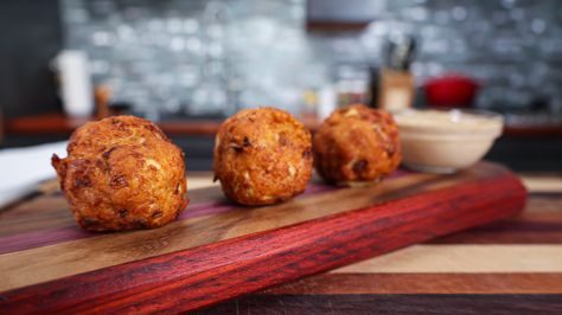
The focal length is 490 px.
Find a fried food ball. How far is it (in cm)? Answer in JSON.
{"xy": [122, 175], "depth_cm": 19.2}
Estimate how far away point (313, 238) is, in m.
0.203
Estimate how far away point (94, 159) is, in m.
0.194
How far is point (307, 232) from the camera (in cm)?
20.3
